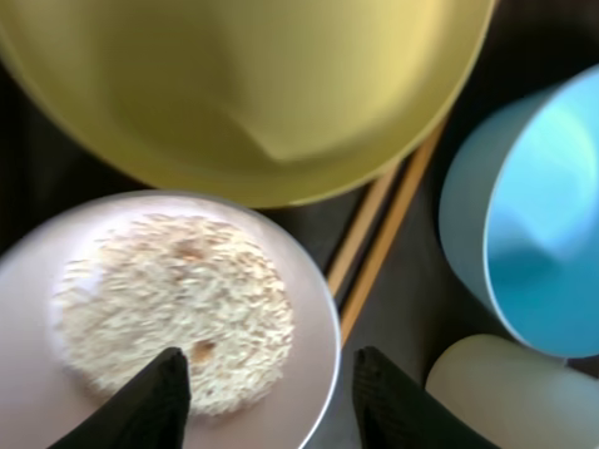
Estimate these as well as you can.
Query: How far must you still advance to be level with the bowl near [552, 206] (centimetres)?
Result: 12.1 centimetres
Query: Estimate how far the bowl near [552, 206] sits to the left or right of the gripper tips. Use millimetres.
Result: Right 148 millimetres
